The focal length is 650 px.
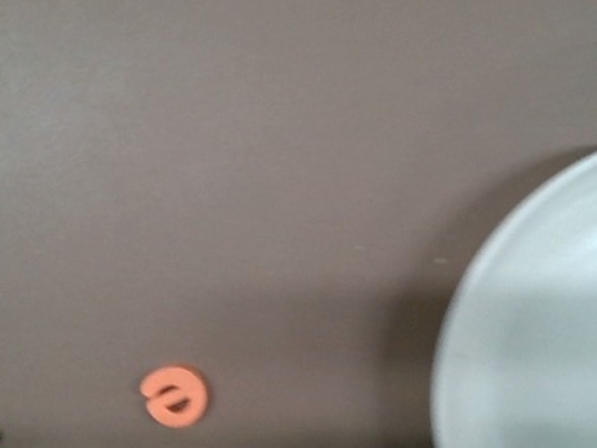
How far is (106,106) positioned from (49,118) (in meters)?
0.025

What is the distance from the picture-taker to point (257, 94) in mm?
267

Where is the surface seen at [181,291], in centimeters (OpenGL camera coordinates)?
(-4.9, -2.8, -26.8)

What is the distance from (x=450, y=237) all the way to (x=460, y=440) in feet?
0.264

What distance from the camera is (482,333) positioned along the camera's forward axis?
25.5cm

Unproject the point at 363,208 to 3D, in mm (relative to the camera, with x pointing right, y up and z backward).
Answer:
(26, 6, -270)

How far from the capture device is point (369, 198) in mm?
270

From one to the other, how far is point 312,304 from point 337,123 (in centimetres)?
7.5

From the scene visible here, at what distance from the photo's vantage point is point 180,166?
0.267 meters

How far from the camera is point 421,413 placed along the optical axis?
0.272 metres

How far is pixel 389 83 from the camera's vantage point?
269mm

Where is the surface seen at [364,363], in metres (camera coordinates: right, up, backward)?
(0.027, -0.058, -0.271)

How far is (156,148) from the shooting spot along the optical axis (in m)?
0.266

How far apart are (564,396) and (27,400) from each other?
0.734ft

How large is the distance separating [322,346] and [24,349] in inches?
5.03

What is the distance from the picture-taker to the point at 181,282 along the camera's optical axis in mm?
268

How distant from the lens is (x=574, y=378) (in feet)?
0.875

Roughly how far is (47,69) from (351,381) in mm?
181
